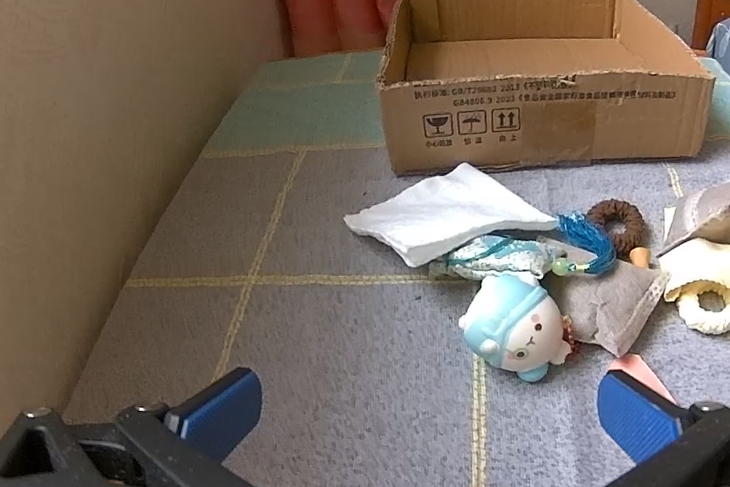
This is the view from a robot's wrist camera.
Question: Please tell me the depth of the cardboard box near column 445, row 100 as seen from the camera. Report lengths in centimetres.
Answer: 34.5

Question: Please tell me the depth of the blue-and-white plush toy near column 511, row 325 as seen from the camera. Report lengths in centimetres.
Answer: 23.6

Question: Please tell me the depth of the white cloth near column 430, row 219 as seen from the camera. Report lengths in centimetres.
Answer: 30.6

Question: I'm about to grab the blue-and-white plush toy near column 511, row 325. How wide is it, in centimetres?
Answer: 4.4

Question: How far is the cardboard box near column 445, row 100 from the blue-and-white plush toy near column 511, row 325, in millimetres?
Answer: 178

